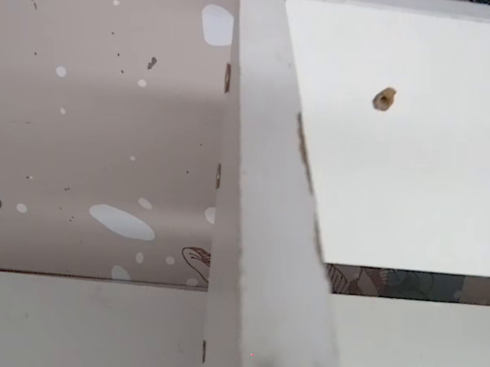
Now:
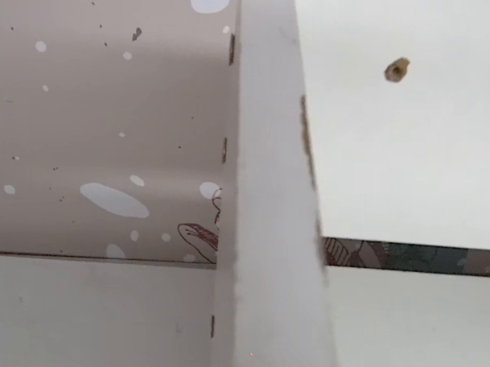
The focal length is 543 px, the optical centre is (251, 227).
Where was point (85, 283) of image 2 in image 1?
[90, 302]
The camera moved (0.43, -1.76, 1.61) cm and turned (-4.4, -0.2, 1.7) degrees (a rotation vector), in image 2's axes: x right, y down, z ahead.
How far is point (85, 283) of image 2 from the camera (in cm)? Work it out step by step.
Same point in image 1: (90, 302)
Lens distortion: small, but non-square pixels can throw off triangulation
Depth by eye ~ 50.6 cm
